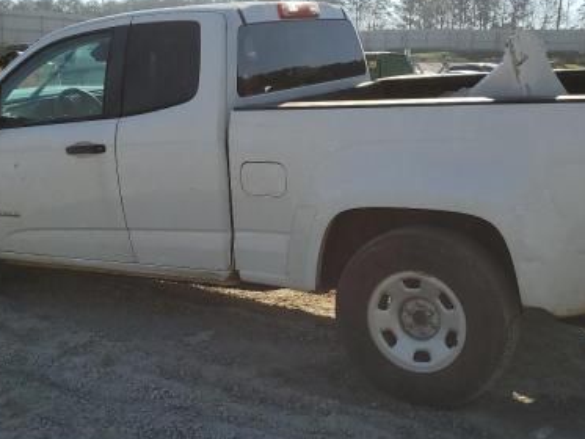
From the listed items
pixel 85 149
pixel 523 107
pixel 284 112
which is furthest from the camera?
pixel 85 149

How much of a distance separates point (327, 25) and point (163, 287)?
231 centimetres

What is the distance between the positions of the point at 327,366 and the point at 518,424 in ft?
3.85

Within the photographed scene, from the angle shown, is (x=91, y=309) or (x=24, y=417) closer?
(x=24, y=417)

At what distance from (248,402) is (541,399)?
150 cm

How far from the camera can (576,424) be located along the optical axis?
3725 millimetres

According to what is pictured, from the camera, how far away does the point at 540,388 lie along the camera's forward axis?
4.13m

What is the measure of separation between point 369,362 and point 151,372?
1.29 metres

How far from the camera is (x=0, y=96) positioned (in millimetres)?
5334

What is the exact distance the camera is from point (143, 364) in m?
4.57

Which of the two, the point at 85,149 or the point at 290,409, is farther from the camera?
the point at 85,149

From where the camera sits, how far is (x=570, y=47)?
7133 centimetres

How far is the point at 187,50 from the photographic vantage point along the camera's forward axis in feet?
15.0

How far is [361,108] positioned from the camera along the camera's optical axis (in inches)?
149

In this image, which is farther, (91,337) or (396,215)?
(91,337)

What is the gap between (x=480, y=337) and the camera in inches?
143

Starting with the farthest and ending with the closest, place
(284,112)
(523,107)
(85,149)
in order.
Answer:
(85,149)
(284,112)
(523,107)

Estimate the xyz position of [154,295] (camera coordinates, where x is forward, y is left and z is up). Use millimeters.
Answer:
(5917, 1030, -569)

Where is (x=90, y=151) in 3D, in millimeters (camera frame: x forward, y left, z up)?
(4791, 1212, 407)

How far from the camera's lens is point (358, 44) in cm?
572

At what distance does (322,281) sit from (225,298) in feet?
5.68

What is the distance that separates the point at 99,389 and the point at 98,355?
517mm

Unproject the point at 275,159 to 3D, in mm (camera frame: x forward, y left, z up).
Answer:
(4108, 89, 310)
